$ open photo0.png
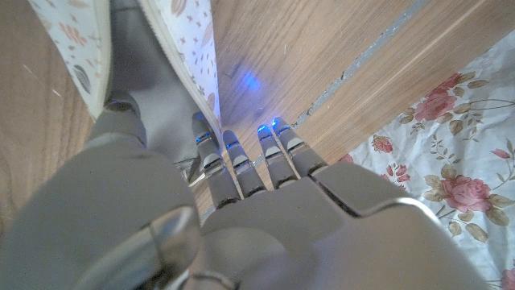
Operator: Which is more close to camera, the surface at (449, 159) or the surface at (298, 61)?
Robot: surface at (298, 61)
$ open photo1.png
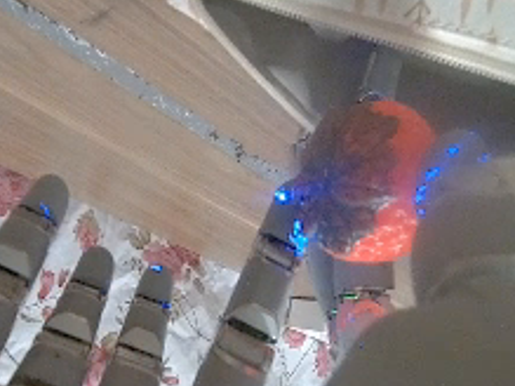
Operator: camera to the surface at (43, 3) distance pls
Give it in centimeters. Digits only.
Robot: 25.9
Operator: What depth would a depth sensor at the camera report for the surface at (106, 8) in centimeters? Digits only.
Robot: 25.5
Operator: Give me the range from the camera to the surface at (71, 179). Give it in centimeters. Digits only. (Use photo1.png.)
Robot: 49.0
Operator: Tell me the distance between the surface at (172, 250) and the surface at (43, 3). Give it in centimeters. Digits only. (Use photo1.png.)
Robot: 40.6
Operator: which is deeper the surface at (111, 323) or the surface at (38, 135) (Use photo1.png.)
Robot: surface at (111, 323)
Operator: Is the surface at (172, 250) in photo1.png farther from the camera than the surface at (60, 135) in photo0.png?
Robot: Yep.
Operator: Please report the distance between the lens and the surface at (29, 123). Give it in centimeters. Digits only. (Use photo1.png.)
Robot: 39.0
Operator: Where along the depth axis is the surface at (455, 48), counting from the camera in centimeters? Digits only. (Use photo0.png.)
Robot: 27.6
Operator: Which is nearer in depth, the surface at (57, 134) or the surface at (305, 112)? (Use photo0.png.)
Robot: surface at (57, 134)
